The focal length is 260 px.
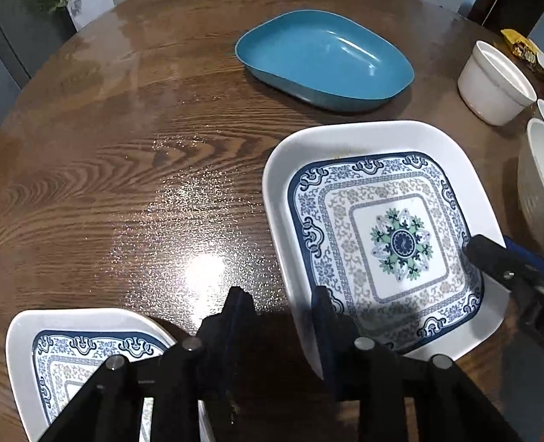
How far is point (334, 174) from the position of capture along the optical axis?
149 mm

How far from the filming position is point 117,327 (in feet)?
0.363

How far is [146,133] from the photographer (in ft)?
0.540

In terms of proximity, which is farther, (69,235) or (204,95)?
(204,95)

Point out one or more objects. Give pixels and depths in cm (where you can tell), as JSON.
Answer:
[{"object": "round wooden table", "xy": [110, 164], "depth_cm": 15.6}, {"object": "teal dish", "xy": [323, 58], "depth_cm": 19.6}, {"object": "white pot", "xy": [493, 83]}]

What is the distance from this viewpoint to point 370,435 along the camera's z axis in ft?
0.129

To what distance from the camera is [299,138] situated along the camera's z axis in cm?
14.0

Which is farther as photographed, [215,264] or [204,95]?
[204,95]

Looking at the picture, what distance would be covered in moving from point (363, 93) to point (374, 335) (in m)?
0.175

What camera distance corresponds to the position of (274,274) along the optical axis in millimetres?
133

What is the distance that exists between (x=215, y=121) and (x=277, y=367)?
0.157 m

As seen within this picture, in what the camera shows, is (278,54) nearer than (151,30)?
Yes

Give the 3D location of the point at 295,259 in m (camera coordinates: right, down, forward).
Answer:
(0.012, 0.019, 0.132)

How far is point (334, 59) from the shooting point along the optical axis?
197 mm

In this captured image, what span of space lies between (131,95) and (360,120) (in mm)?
187

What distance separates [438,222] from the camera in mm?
140

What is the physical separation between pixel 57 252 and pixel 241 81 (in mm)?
185

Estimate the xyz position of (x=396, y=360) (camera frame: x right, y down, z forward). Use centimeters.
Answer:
(3.7, 4.2, 6.4)
